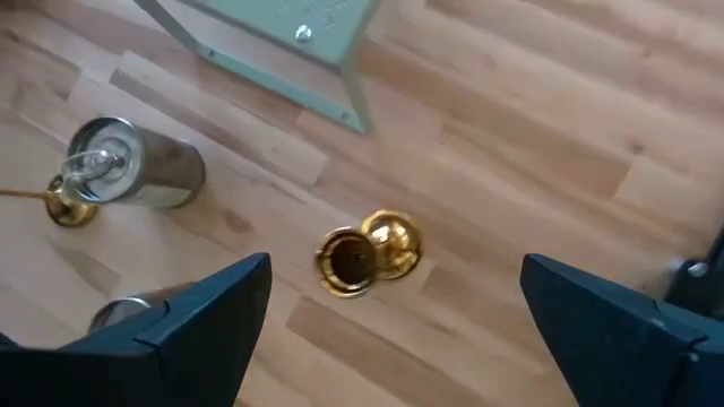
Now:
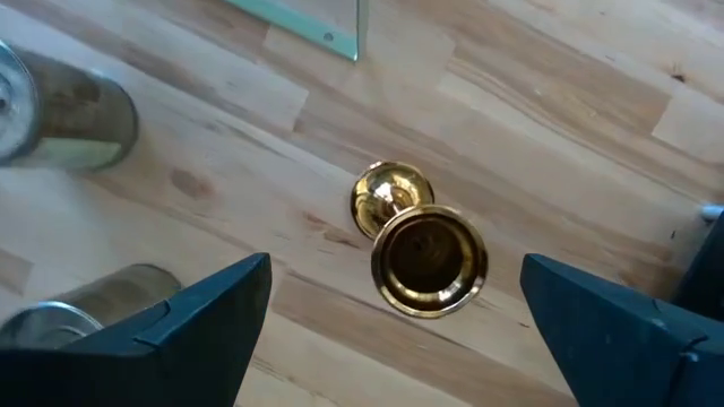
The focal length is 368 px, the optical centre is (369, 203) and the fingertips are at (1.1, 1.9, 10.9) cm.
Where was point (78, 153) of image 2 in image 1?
[162, 196]
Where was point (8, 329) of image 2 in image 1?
[101, 315]
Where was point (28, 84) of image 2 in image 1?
[140, 149]
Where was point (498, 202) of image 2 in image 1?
[476, 248]
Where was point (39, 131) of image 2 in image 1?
[141, 180]
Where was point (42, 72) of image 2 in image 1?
[149, 142]
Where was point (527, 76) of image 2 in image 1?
[501, 146]
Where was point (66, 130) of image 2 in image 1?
[158, 180]
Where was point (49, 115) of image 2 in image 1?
[149, 170]
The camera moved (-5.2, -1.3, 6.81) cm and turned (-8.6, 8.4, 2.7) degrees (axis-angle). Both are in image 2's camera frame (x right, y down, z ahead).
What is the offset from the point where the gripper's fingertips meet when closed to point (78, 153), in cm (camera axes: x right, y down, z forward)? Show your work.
Match in image 1: (162, 196)
Lens distortion: small
With the camera's turn undone = (162, 196) rotated by (8.6, -8.4, -2.7) degrees = (79, 149)
Disparity in y = 149 - 153 = -4 px, too small to triangulate
Depth ≈ 24.9 cm
Right of the camera ≈ -20.0 cm
Down from the camera ≈ -3.4 cm
Offset = (right, down, depth) - fingertips = (-20.0, -3.4, 24.9) - (1.1, 1.9, 10.9) = (-21.1, -5.3, 14.0) cm
Would the fingertips close on that exact spot? no
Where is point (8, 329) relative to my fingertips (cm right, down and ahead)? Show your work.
Match in image 1: (101, 315)
Lens distortion: small
With the camera's turn undone = (101, 315) rotated by (8.6, -8.4, -2.7) degrees = (26, 282)
Disparity in y = 282 - 329 = -47 px
Pixels from centre = 282 - 203 = 79 px
Depth = (focal length × move down - pixels from centre × move ahead) / disparity = (368 × (-1.3) - 79 × 6.81) / (-47) = (-478.4 - 537.99) / (-47) = -1016.39 / (-47) = 21.6 cm
Right of the camera ≈ -21.5 cm
Down from the camera ≈ 7.5 cm
Offset = (right, down, depth) - fingertips = (-21.5, 7.5, 21.6) - (1.1, 1.9, 10.9) = (-22.6, 5.6, 10.7) cm
Would the fingertips close on that exact spot? no
